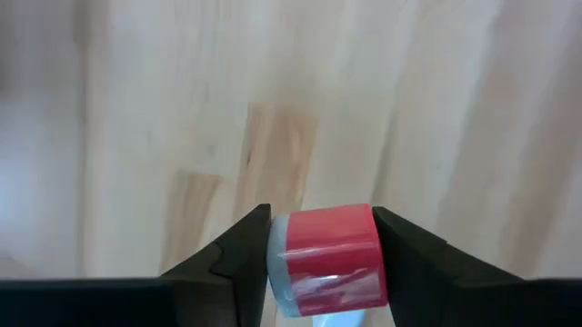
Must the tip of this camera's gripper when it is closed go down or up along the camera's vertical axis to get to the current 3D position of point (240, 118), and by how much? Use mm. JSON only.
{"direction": "up", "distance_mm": 52}

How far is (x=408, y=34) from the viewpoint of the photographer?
206 millimetres

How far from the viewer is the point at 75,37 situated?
193 millimetres

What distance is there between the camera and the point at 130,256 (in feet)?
0.693

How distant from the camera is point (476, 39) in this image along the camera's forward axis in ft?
0.687

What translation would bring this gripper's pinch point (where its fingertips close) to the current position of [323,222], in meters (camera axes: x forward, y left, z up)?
(-0.017, 0.001, 0.001)

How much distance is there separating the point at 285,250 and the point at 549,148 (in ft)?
0.798

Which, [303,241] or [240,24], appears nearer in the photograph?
[303,241]

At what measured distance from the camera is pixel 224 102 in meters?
0.204

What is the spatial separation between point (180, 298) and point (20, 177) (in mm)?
237

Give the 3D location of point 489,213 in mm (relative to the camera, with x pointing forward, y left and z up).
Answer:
(224, -151, -36)

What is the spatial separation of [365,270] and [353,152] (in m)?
0.137

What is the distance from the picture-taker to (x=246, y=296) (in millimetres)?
71

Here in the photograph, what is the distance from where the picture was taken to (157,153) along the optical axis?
205 millimetres

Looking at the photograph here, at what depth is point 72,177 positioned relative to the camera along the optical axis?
7.98 inches

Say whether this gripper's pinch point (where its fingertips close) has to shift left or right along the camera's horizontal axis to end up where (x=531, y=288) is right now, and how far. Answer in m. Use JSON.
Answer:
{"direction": "right", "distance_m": 0.024}

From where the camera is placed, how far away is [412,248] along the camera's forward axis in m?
0.073

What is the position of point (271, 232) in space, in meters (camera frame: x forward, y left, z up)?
(0.091, 0.007, -0.020)

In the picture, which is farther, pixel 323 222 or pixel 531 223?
pixel 531 223

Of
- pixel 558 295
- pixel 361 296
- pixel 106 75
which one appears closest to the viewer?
pixel 558 295

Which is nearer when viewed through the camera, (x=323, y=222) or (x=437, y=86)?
(x=323, y=222)

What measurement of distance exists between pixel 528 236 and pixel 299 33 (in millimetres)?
234

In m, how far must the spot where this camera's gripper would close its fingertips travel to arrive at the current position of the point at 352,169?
0.111

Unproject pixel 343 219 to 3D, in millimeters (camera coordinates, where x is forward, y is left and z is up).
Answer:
(93, -16, -17)

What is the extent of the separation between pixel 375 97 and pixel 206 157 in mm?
127

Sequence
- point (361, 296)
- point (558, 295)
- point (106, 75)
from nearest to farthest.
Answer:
point (558, 295), point (361, 296), point (106, 75)

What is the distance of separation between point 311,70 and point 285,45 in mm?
24
